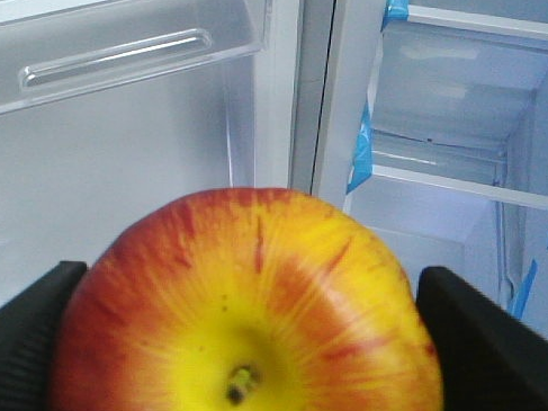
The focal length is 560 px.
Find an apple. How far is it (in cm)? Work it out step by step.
Location: (246, 323)
Opposite edges: (62, 320), (421, 320)
Size in the image = 421 - 62 = 359 px
Real size: about 6.1 cm
Depth = focal length * real size / size in the image = 560 * 6.1 / 359 = 9.5 cm
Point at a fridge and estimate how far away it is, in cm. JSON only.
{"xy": [104, 65], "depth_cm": 23.7}
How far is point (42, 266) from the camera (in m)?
0.44
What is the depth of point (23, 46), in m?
0.24
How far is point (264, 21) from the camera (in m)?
0.25
